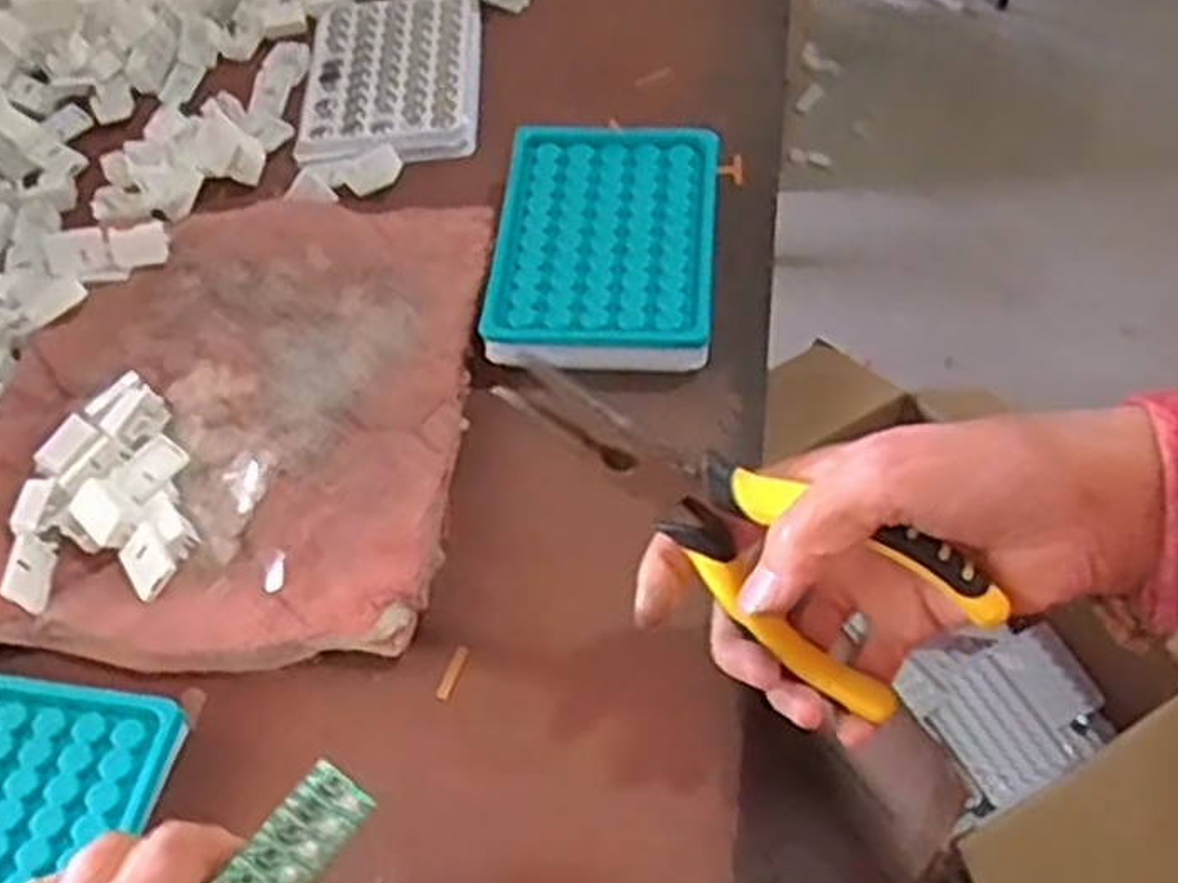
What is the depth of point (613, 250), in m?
0.509
